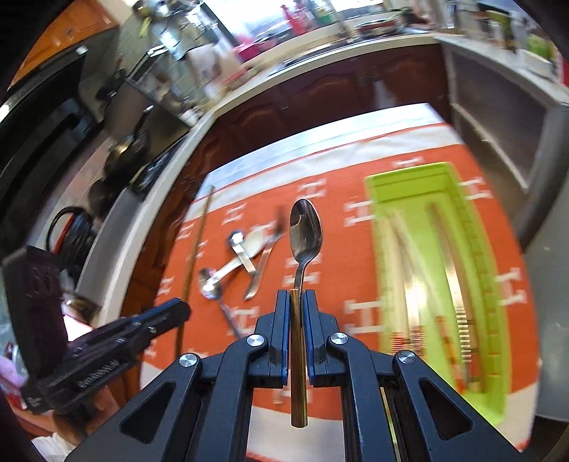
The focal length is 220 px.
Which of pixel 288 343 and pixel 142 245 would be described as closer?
pixel 288 343

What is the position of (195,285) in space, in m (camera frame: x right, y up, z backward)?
(-0.192, -0.083, -0.389)

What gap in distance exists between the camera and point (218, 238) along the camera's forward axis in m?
0.427

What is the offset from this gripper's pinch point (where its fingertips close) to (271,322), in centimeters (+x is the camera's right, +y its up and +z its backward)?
(-1.1, 0.2, 3.7)

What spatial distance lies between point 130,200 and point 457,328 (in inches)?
31.15

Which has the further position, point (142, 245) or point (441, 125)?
point (142, 245)

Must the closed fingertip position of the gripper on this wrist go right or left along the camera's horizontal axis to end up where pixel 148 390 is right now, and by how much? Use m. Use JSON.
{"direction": "left", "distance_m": 0.048}

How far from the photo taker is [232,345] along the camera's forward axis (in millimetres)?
75

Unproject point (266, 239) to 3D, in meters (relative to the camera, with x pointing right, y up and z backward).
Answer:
(-0.044, 0.006, -0.348)

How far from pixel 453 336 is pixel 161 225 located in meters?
0.728

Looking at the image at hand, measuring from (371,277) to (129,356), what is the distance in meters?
0.247

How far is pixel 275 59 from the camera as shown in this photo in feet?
3.304

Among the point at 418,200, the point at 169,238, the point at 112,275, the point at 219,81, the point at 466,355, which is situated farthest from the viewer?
the point at 219,81

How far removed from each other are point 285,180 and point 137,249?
440mm

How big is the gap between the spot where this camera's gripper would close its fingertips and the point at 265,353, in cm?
5.6

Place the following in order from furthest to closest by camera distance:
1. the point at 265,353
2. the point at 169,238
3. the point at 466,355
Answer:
the point at 169,238 > the point at 466,355 > the point at 265,353

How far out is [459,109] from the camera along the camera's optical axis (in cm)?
57.8

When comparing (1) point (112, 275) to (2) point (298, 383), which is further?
(1) point (112, 275)

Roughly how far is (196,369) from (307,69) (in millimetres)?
968

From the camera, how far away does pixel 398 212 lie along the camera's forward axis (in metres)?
0.269

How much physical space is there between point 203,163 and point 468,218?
0.882 m

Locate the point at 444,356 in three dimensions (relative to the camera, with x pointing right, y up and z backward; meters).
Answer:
(0.151, -0.115, -0.159)

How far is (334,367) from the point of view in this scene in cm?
6.9

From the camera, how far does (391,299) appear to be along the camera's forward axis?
216 mm

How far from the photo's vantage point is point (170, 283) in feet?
1.430

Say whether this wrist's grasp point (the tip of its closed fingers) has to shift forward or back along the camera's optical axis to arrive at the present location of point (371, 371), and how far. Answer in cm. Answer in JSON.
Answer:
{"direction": "back", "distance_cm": 6.8}

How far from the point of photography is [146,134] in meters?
0.660
